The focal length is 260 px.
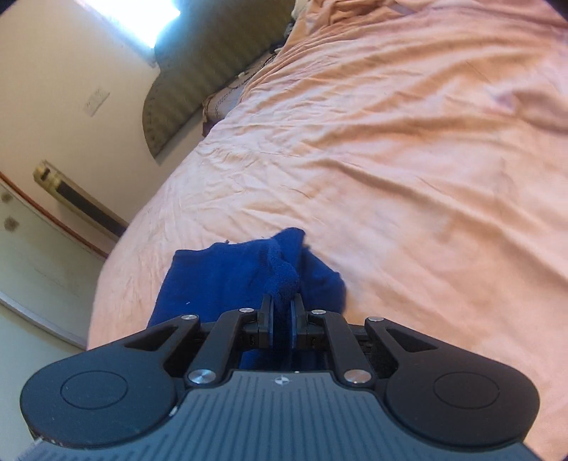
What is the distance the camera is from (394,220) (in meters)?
0.19

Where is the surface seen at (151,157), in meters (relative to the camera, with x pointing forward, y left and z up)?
(1.389, 0.768, 0.476)

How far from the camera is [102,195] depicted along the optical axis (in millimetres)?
1336

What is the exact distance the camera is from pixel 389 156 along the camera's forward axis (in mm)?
227

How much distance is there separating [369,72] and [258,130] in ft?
0.76

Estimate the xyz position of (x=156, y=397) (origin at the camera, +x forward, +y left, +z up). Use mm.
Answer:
(46, 28, -36)

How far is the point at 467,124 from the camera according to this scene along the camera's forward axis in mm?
181

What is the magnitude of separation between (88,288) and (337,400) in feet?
5.15

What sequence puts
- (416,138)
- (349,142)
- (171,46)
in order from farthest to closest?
(171,46)
(349,142)
(416,138)

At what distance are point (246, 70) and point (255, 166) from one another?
1242 millimetres

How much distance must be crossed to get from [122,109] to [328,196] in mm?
1499

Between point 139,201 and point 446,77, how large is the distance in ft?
5.41

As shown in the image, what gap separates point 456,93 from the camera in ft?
0.67

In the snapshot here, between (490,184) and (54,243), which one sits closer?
(490,184)

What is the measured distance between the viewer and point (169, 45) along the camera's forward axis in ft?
3.59

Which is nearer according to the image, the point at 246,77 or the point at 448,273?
the point at 448,273

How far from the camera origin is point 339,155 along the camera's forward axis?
0.900 ft

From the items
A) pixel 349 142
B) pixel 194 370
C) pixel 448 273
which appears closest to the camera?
pixel 194 370

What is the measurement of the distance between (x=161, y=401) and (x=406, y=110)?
31.0 centimetres

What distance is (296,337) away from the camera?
88 mm

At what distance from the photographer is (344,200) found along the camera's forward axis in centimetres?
23.9

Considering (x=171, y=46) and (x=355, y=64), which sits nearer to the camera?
(x=355, y=64)

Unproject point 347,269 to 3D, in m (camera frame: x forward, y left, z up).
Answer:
(0.196, -0.050, -0.024)
